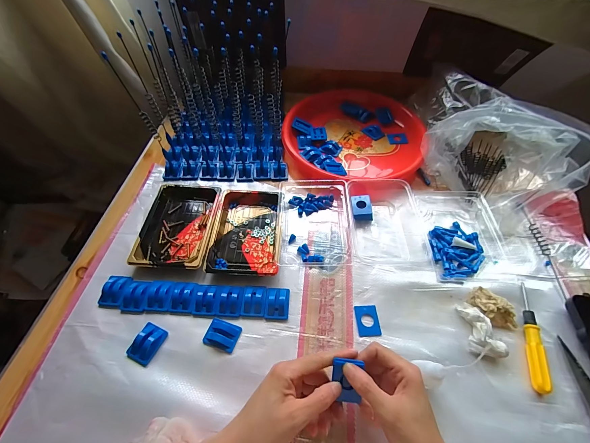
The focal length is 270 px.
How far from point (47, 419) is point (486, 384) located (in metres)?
0.533

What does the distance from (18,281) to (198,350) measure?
0.985 m

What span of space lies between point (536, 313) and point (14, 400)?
0.697 m

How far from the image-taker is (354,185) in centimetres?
49.4

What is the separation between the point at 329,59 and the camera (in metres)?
0.728

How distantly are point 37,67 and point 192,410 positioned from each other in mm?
895

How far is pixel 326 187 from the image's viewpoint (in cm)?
49.8

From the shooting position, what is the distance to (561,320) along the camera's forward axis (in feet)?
1.254

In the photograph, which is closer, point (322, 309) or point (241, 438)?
point (241, 438)

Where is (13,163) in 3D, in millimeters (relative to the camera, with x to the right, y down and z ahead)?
(-936, -194, 898)

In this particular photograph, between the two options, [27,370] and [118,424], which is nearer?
[118,424]

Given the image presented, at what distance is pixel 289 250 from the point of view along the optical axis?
1.469ft

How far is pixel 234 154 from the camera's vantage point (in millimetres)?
570

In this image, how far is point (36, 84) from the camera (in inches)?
28.35

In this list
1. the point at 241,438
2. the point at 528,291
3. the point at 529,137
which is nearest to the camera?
the point at 241,438

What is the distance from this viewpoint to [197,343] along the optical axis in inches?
14.37

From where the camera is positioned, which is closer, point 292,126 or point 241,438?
point 241,438

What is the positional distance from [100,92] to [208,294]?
0.690 m

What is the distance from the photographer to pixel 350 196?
481mm

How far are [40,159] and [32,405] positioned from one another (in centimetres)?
96.4

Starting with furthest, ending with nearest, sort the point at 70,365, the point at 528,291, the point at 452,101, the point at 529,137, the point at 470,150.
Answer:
the point at 470,150 > the point at 452,101 > the point at 529,137 > the point at 528,291 > the point at 70,365

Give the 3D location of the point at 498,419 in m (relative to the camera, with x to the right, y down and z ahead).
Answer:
(0.239, 0.233, 0.318)

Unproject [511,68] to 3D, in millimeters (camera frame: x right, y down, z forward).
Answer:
(480, -339, 599)
